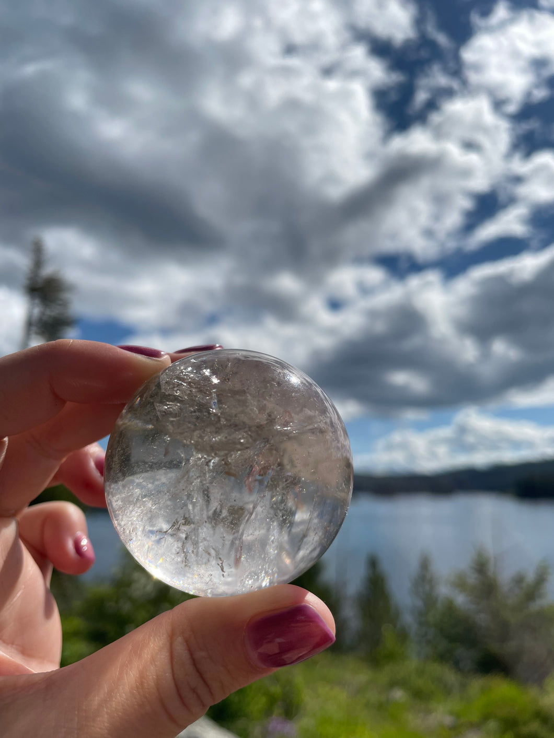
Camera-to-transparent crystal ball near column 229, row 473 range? 11.6cm
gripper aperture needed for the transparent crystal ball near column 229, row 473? 4.9cm
